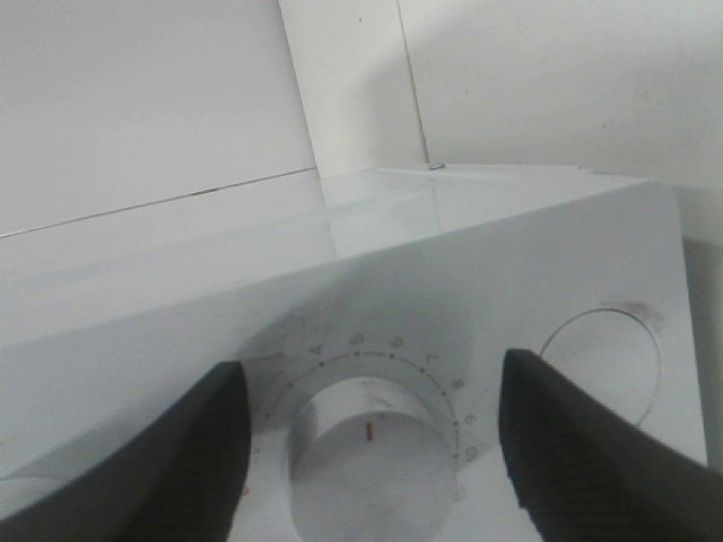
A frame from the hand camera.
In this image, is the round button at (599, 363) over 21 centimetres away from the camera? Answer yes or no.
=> No
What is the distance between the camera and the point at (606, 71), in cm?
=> 18.8 centimetres
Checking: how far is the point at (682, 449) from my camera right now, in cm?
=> 15.1 centimetres
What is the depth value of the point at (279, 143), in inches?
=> 34.0 inches
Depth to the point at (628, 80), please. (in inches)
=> 7.0 inches
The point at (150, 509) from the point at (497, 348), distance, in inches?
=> 3.6 inches
